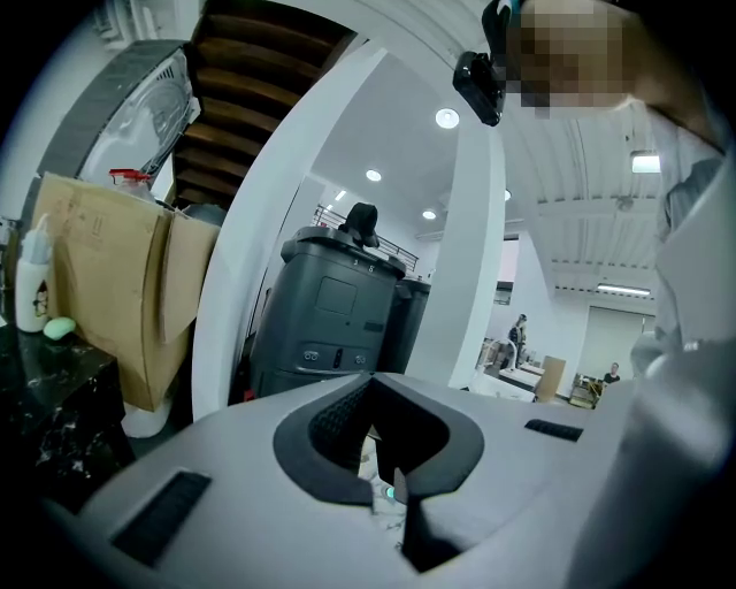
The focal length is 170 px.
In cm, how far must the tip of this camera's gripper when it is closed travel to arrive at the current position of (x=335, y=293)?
57.7

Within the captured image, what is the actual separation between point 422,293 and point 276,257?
58.43 inches

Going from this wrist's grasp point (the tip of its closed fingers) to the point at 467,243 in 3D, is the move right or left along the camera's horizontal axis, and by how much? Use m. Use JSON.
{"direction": "right", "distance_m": 0.441}

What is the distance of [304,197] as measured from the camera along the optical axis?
1.68 meters

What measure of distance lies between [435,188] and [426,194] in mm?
496

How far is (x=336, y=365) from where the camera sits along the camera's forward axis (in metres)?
0.70

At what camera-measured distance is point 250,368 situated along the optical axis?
0.71m

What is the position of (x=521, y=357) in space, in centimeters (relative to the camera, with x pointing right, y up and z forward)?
(426.3, -184.5, 380.7)

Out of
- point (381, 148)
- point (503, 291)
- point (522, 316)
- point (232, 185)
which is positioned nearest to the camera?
point (232, 185)

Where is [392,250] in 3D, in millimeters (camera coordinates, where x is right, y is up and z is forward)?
(1015, 1860, 7592)

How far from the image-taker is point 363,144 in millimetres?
4363

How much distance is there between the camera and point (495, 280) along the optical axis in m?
0.72

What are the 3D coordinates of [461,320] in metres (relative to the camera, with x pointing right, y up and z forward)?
(0.377, -0.118, 0.662)

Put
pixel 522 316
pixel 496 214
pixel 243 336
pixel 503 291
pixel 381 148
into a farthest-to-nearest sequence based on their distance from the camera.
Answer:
pixel 503 291 → pixel 381 148 → pixel 522 316 → pixel 243 336 → pixel 496 214

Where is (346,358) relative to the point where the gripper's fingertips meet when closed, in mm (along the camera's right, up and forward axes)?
(-109, -236, 614)

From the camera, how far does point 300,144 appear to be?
461 mm

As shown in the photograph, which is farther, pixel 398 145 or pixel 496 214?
pixel 398 145

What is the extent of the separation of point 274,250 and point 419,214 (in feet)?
22.55

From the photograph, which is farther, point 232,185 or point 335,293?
point 232,185

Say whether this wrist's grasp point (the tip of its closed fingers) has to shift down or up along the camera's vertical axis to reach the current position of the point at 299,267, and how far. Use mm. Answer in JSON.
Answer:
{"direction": "up", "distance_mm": 146}

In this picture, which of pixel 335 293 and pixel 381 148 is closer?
pixel 335 293

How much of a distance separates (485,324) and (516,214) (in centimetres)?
646.5

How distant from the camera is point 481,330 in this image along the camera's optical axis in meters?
0.70

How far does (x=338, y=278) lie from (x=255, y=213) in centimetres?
36.6

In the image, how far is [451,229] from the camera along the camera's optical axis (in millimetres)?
824

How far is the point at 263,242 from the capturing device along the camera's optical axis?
73.7cm

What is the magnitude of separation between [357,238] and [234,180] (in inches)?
78.04
